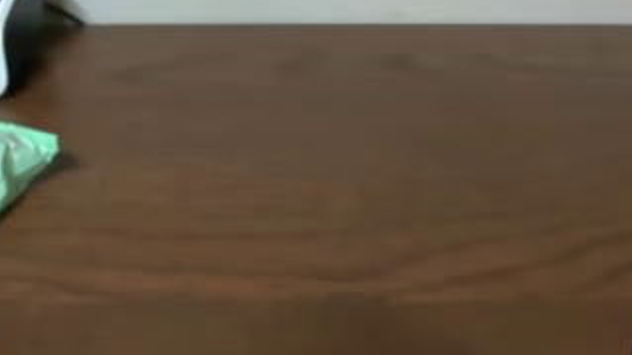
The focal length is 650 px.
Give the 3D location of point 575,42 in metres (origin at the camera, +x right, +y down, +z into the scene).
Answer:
(0.235, -0.123, 0.580)

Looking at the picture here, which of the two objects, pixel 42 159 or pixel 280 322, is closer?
pixel 280 322

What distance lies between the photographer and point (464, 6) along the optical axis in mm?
599

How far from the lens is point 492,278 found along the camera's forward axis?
1.106ft

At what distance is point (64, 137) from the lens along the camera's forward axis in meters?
0.436

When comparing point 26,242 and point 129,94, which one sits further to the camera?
point 129,94

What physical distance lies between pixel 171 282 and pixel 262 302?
0.160ft

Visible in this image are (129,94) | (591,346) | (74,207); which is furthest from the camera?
(129,94)

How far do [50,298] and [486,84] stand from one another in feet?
1.165

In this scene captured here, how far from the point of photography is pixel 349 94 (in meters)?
0.494

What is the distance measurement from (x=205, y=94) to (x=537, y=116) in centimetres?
24.9

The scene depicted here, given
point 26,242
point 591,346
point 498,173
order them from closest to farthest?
point 591,346, point 26,242, point 498,173

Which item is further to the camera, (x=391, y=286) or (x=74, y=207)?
(x=74, y=207)

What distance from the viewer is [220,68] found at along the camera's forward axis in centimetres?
52.4

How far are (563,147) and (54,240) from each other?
327 mm

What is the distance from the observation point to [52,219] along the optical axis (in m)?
0.366

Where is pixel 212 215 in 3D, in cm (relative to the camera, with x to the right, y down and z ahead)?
(-6.0, 2.1, 37.3)

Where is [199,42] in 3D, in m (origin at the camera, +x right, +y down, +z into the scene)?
(-0.104, -0.121, 0.564)

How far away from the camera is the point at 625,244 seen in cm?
36.2

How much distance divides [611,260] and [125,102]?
34.0cm

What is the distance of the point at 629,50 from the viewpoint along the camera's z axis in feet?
1.874

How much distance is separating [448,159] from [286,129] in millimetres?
112

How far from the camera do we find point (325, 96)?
0.490m
